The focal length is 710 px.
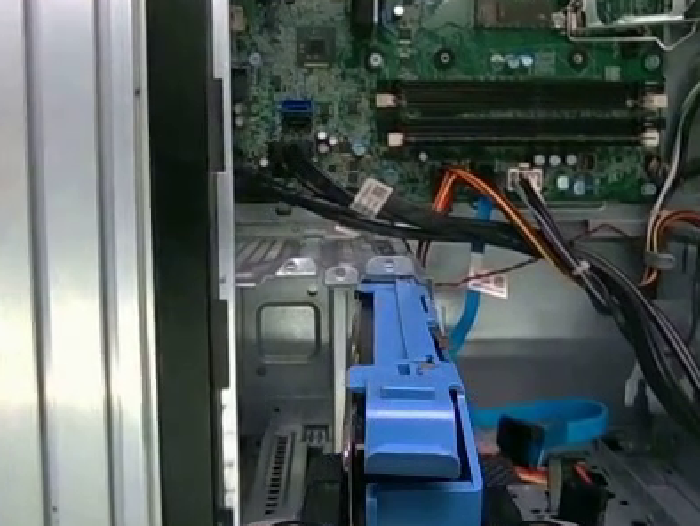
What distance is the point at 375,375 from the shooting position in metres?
0.154

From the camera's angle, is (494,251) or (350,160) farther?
(350,160)

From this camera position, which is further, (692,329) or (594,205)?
(594,205)

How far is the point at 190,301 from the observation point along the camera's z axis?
24.1 cm

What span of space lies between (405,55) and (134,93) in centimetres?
15.7

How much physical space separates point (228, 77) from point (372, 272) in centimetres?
8.5

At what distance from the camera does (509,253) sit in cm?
36.2

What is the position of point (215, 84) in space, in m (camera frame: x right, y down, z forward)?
(-0.045, -0.060, 0.236)

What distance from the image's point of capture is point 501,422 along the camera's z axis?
238 mm

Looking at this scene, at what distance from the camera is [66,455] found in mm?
430

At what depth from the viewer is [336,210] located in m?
0.336

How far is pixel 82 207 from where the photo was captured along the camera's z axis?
1.338ft

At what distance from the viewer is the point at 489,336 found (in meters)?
0.426

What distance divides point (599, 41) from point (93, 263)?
316mm

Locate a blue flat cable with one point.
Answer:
[553, 422]

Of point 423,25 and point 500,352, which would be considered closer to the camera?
point 423,25

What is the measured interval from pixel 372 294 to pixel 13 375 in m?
0.288

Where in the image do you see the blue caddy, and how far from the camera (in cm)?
(409, 457), 12.9 cm

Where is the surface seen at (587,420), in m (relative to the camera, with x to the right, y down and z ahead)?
(0.084, 0.055, 0.252)
